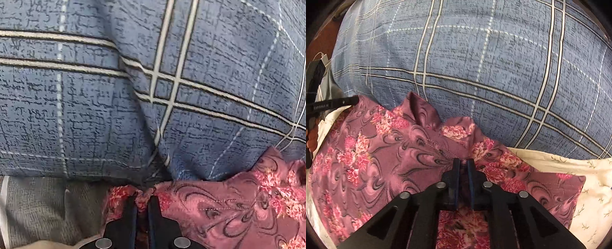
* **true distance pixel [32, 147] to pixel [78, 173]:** 4 centimetres
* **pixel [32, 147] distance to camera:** 11 centimetres
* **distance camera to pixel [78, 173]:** 14 centimetres
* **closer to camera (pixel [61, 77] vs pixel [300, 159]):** Pixel [61, 77]
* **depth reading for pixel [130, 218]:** 9 centimetres
